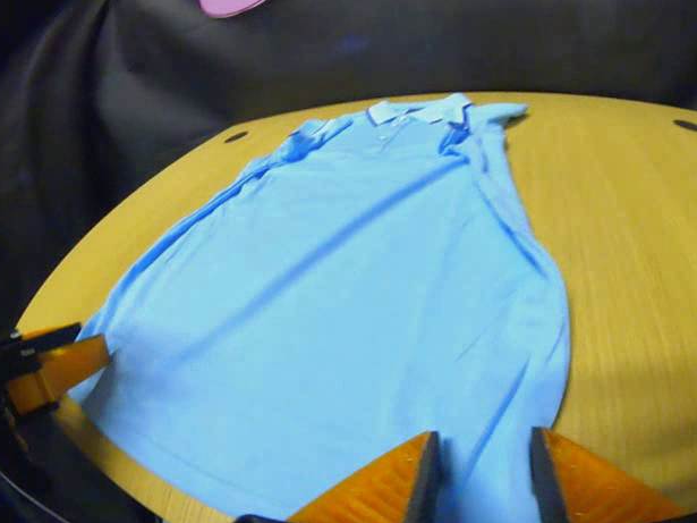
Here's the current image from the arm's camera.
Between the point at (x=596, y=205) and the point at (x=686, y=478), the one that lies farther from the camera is the point at (x=596, y=205).
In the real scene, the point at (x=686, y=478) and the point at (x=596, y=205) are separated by 24.6cm, point to point.
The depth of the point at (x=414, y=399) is 17.2cm.
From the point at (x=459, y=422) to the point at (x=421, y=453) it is 4.1cm.
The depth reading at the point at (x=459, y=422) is 15.1cm.
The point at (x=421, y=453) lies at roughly 11.9cm from the camera.
